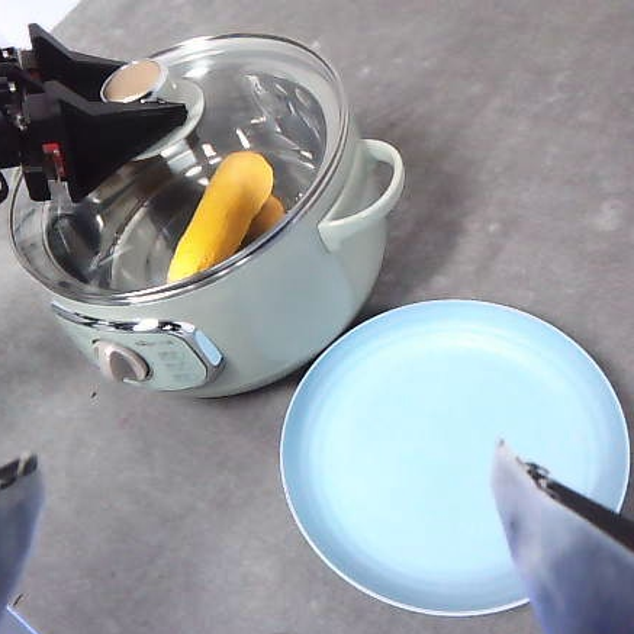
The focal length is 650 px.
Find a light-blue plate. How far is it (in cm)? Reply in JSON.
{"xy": [399, 417], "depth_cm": 42.3}
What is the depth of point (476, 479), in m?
0.387
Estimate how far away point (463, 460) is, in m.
0.395
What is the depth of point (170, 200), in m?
0.518
